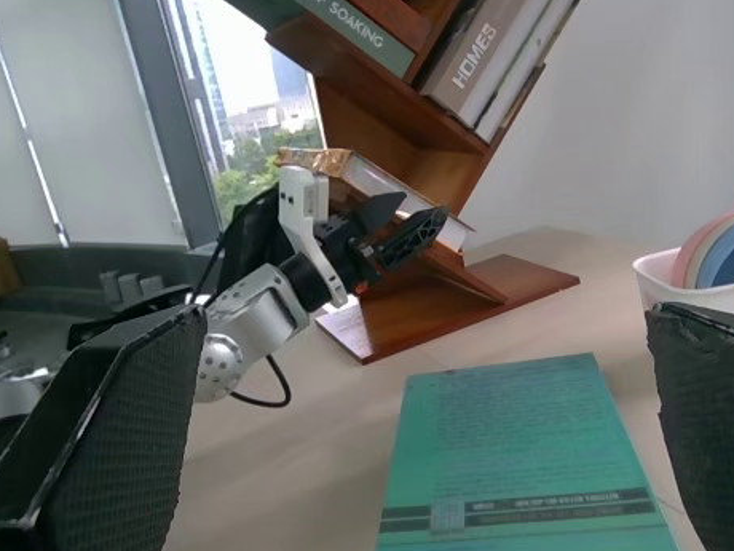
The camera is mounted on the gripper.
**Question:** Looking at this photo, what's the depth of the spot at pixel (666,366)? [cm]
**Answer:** 9.5 cm.

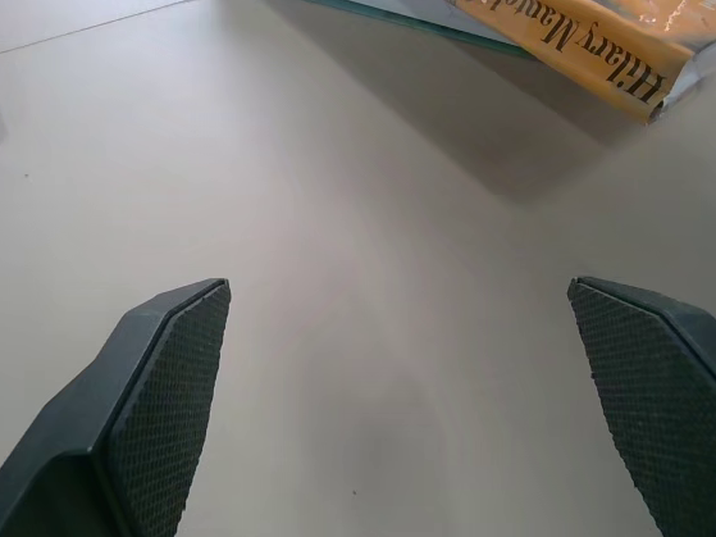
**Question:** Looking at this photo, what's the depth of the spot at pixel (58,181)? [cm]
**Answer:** 18.5 cm.

